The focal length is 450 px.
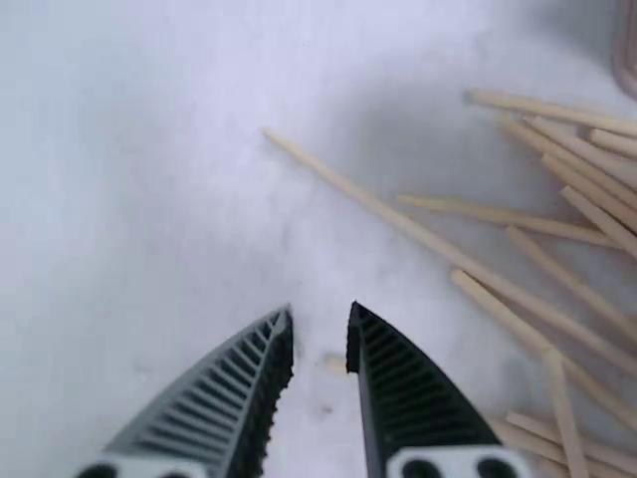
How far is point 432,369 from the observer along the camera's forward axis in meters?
0.105

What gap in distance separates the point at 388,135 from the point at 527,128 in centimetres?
4.8

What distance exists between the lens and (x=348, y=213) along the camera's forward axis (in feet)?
0.549

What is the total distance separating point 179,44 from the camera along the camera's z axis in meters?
0.188

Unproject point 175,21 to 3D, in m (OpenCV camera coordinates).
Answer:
(-0.056, -0.089, 0.190)

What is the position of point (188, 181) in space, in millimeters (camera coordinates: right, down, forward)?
(-47, -21, 178)

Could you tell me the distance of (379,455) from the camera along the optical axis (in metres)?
0.082

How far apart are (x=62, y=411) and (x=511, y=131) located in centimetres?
19.9

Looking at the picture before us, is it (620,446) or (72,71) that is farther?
(72,71)

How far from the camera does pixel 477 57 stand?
169 mm

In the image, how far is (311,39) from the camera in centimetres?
17.7

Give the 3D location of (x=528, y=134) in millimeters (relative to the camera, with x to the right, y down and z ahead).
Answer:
(77, -35, 160)

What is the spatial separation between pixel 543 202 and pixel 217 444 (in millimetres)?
132

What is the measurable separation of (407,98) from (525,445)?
0.125 m

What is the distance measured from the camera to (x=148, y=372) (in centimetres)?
17.3

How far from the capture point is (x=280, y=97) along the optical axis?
0.176 meters

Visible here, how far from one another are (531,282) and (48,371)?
184mm

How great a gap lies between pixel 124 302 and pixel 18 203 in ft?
0.207

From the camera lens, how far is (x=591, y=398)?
0.487 feet

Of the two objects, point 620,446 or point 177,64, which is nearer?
point 620,446
